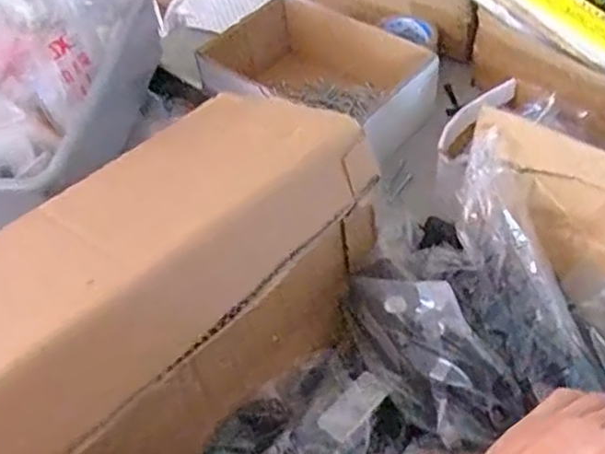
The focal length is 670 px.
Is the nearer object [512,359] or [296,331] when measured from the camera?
[512,359]

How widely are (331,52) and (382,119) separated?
7.79 inches

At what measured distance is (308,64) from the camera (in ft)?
2.99

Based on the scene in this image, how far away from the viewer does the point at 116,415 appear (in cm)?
44.1

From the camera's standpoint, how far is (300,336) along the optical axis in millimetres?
587

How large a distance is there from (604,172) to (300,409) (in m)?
0.31

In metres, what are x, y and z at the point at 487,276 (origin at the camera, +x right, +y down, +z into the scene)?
(0.147, 0.039, 0.527)

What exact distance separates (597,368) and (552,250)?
110 millimetres

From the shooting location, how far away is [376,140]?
0.75 meters

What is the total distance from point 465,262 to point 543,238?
0.278 ft

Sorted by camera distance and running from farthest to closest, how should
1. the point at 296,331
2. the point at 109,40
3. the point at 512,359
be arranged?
the point at 109,40
the point at 296,331
the point at 512,359

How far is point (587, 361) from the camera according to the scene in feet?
1.64

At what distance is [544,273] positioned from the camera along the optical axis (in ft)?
1.72

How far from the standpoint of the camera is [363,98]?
0.86 metres

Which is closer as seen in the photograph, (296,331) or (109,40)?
(296,331)

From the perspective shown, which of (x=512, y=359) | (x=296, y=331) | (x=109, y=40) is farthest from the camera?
(x=109, y=40)

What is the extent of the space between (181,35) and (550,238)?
2.422 feet

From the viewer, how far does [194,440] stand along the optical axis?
0.53m

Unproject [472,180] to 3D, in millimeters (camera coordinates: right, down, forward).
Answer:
(146, -40, 569)

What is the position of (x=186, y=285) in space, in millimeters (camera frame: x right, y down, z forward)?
(-76, 39, 454)

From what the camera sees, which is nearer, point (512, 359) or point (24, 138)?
point (512, 359)

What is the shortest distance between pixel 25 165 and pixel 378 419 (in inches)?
14.72

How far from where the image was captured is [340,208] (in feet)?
1.72
